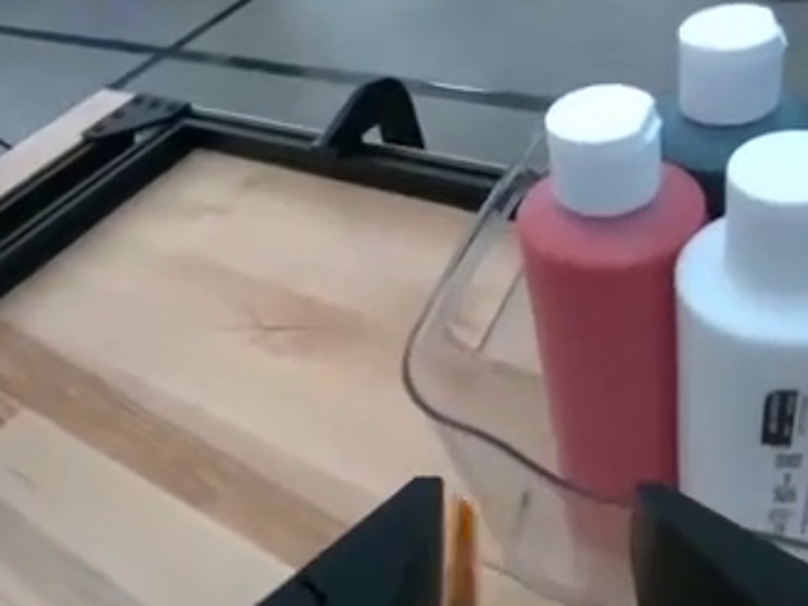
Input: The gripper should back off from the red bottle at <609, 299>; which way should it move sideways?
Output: left
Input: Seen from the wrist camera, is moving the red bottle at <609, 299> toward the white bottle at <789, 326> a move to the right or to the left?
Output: right
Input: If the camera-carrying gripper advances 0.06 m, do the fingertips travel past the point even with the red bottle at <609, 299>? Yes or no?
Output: no
